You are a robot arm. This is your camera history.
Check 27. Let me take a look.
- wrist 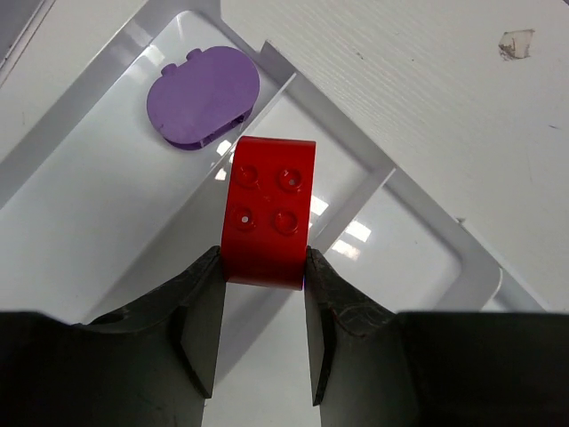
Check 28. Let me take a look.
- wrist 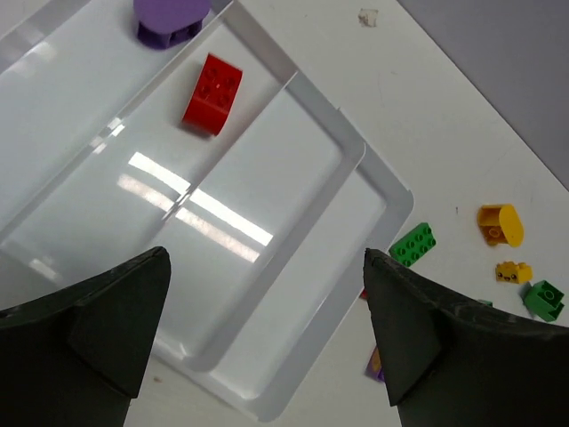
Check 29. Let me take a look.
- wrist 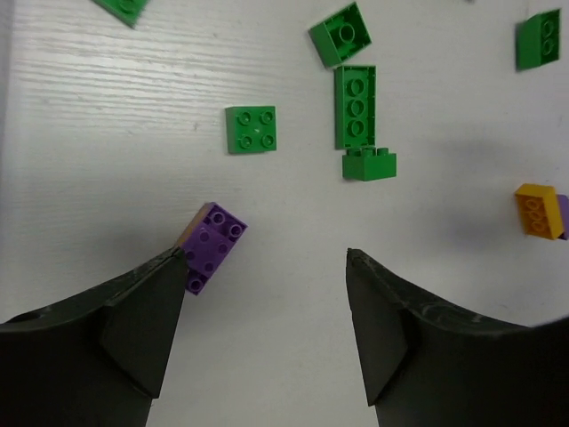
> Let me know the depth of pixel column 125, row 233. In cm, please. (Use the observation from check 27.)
21 cm
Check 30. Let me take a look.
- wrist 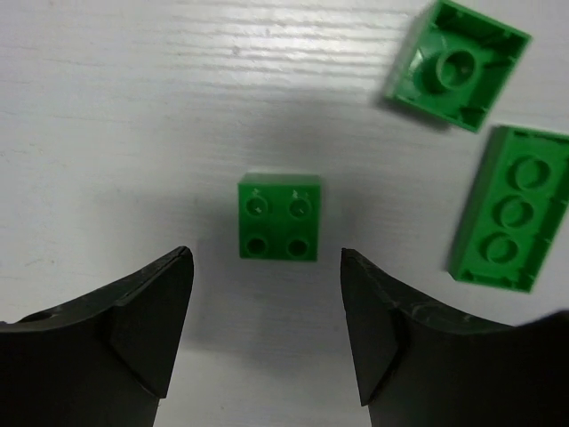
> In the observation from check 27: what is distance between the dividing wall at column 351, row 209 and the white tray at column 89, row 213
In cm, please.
16 cm
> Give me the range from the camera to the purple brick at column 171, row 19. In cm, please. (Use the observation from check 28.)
27 cm
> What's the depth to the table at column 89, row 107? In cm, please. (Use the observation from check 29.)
22 cm
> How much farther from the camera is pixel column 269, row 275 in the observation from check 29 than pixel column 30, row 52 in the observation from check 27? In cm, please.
10 cm
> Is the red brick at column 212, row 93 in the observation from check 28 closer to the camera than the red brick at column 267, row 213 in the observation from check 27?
no
